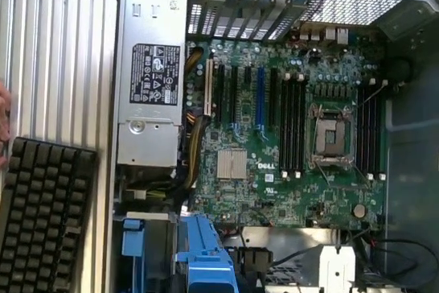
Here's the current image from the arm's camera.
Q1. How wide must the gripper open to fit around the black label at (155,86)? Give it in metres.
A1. 0.051 metres

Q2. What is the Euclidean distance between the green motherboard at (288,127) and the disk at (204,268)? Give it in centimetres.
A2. 42.1 centimetres

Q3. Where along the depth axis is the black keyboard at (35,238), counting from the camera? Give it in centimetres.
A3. 45.8 centimetres

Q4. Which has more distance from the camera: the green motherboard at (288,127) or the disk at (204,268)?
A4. The green motherboard

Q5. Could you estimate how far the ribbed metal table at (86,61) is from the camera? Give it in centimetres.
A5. 50.6 centimetres

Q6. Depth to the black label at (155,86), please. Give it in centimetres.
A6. 33.8 centimetres

